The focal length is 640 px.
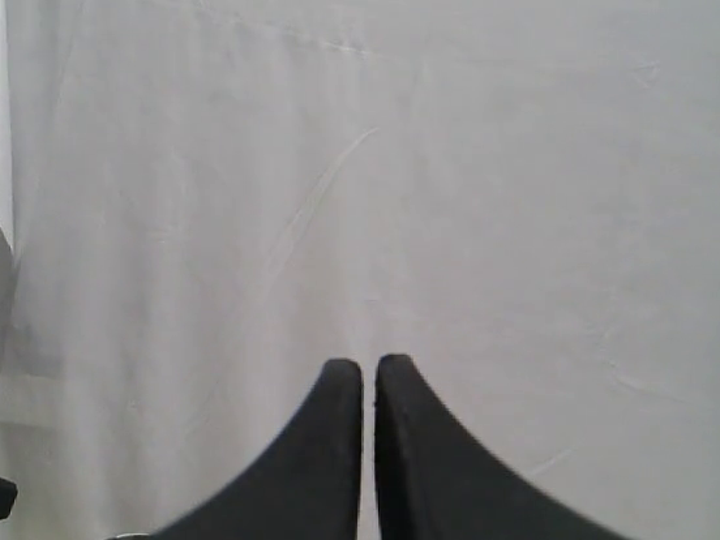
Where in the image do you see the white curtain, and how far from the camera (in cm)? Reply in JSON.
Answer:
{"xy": [451, 162], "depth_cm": 81.2}

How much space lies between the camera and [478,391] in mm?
830

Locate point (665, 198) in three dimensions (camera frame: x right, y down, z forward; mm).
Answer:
(362, -85, 775)

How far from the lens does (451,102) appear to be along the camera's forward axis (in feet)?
2.650

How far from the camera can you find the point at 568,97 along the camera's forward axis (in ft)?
2.579

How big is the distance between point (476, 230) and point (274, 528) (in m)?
0.771

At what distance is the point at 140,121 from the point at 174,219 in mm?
141

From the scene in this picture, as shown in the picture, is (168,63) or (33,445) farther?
(33,445)

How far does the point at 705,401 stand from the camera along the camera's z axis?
780mm

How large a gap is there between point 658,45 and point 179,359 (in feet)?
2.396

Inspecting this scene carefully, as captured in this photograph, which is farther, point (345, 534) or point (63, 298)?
point (63, 298)

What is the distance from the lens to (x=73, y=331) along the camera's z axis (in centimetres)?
92.6

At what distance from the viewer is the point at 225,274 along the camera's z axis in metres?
0.874

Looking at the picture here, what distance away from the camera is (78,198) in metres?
0.900

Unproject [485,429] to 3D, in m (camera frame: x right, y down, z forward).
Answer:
(0.160, 0.204, 0.833)

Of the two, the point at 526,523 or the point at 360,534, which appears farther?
the point at 360,534

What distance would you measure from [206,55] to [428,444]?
0.854m

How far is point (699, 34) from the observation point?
76.2 centimetres
